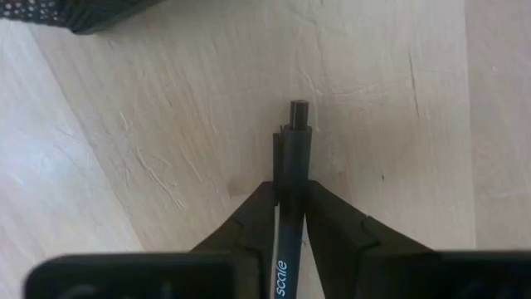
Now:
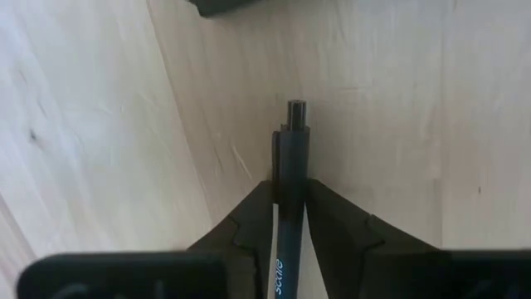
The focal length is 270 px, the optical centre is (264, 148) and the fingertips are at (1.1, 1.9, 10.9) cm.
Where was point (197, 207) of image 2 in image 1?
[116, 219]
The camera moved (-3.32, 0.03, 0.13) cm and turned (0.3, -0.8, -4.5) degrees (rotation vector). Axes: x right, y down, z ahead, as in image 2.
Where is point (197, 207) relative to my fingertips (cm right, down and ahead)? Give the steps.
Same point in image 1: (116, 219)
Lens distortion: small
With the camera's turn undone = (116, 219) rotated by (-0.3, 0.8, 4.5) degrees = (116, 208)
Shift in x = 116 - 197 = -81 px
Pixels from centre = 116 - 264 = -148 px
Depth = (focal length · move right - pixels from centre · move ahead) / shift = (270 · (-3.32) - (-148) · 0.13) / (-81) = (-896.4 - (-19.24)) / (-81) = -877.16 / (-81) = 10.8 cm
Right of the camera = (x - centre x) · depth / focal length = (197 - 264) · 10.8 / 270 = -2.7 cm
Down from the camera = (y - centre y) · depth / focal length = (207 - 148) · 10.8 / 270 = 2.4 cm
Offset = (right, down, depth) - fingertips = (-2.7, 2.4, 10.8) - (1.1, 1.9, 10.9) = (-3.8, 0.5, -0.1) cm
Between the fingers? maybe
